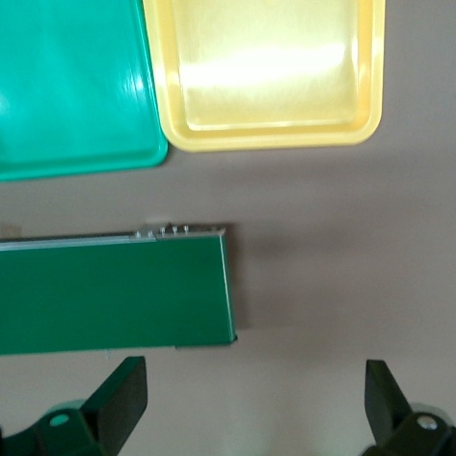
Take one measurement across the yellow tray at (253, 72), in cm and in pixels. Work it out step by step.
True span: about 26.5 cm
Edge pixels: (154, 75), (382, 75)
Apparent span = 382 - 154 = 228 px
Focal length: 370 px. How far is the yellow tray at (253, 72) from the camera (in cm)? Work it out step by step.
Distance = focal length * true span / apparent span = 370 * 26.5 / 228 = 43.0 cm
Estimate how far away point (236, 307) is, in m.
0.553
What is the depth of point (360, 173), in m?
0.492
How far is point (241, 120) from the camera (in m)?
0.470
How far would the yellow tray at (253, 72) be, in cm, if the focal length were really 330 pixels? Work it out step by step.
Distance = focal length * true span / apparent span = 330 * 26.5 / 228 = 38.4 cm
